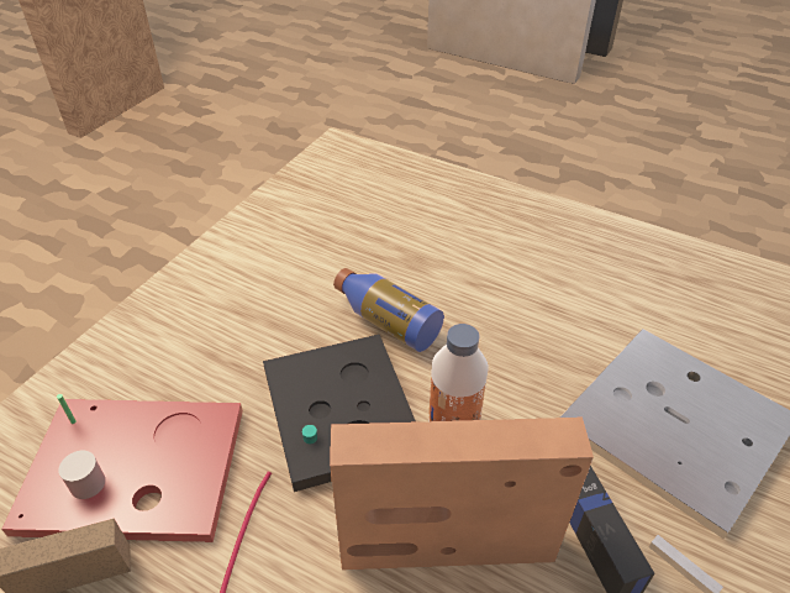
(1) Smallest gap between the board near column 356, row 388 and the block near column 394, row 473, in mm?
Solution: 55 mm
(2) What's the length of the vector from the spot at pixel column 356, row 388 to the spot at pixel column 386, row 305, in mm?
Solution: 107 mm
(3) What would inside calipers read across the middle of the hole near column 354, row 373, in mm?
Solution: 32 mm
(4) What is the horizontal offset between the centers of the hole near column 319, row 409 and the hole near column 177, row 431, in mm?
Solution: 148 mm
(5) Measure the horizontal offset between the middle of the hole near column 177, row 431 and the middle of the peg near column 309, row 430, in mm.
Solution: 139 mm
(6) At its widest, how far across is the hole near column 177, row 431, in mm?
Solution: 49 mm
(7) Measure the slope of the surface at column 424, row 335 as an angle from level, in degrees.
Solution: 89 deg
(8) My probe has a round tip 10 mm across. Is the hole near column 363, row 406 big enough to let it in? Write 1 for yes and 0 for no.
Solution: 1
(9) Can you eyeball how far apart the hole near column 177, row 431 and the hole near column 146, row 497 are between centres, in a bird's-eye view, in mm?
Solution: 77 mm
